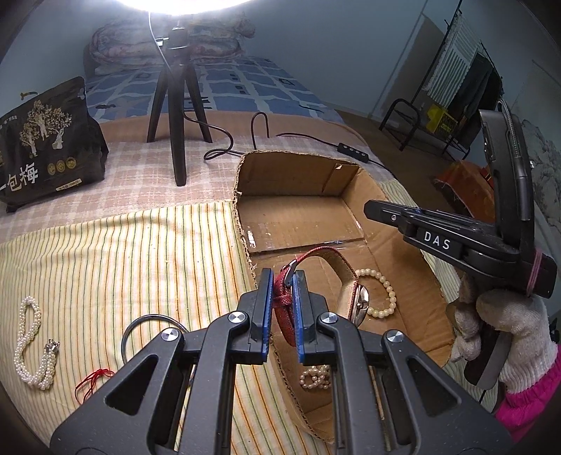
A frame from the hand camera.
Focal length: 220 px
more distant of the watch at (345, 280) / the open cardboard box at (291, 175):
the open cardboard box
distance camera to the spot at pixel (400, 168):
1298 mm
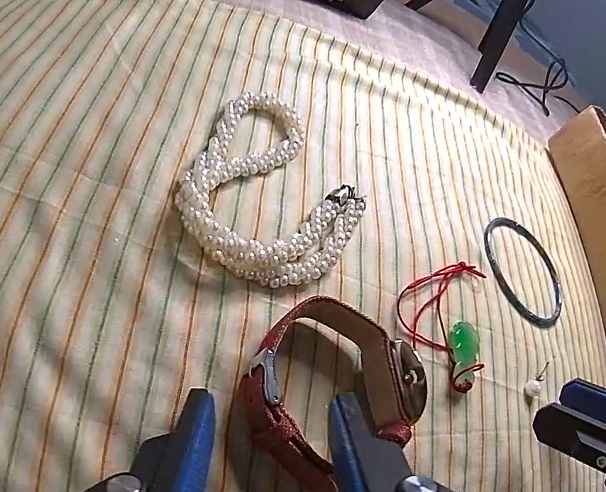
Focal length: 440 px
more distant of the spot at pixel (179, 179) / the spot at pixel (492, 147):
the spot at pixel (492, 147)
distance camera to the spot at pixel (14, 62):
157 mm
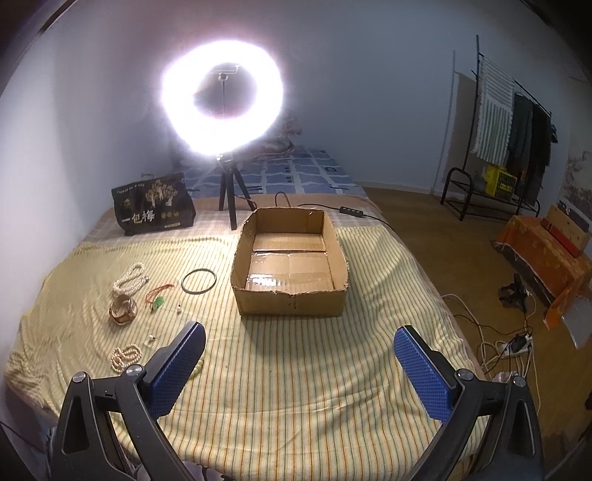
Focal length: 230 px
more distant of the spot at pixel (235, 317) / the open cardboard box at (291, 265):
the open cardboard box at (291, 265)
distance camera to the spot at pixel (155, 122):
875 mm
